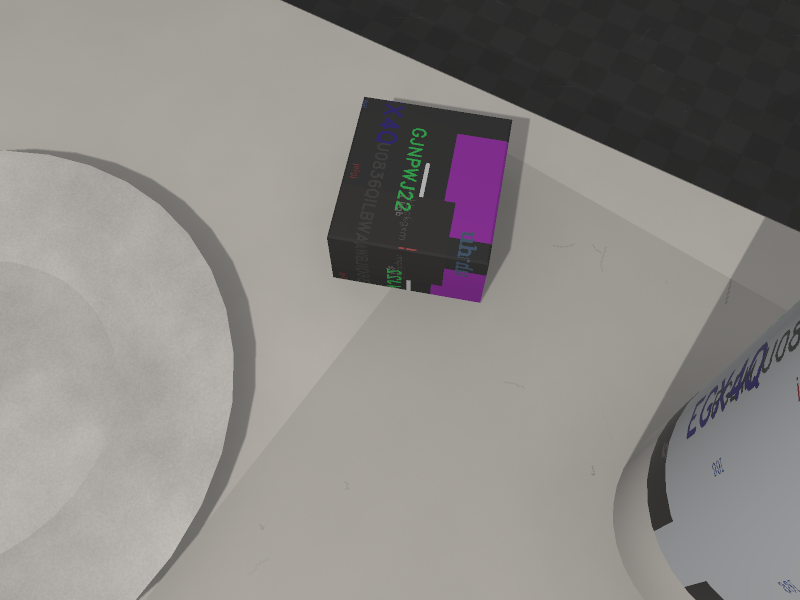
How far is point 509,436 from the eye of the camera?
276 millimetres

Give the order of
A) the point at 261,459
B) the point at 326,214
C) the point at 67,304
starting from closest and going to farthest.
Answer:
the point at 261,459
the point at 67,304
the point at 326,214

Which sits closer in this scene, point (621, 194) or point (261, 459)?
point (261, 459)

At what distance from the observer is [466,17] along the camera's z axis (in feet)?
4.13

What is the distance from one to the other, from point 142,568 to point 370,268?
0.13 metres

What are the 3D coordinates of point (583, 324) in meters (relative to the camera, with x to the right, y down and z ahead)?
(0.069, 0.009, 0.294)

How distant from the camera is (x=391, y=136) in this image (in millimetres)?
291

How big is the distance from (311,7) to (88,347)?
43.13 inches

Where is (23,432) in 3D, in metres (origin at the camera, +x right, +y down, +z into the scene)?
(-0.130, 0.046, 0.272)

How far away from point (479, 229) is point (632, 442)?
0.09m

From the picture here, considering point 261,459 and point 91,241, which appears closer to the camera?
point 261,459

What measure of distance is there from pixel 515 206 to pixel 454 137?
0.04 meters

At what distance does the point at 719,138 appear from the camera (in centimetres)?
116.0

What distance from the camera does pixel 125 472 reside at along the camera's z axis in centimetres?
26.1

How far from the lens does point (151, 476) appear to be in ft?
0.85

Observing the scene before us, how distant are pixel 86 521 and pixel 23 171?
0.459 ft

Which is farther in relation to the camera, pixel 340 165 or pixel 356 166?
pixel 340 165

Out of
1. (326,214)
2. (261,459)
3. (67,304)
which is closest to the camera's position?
(261,459)

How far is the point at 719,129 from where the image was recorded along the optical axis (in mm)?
1167

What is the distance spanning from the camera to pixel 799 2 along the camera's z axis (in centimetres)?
127.5

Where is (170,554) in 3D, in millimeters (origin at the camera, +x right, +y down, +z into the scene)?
(-72, 79, 245)

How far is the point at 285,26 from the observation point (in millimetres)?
356

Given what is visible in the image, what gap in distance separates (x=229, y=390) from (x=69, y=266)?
0.09 m
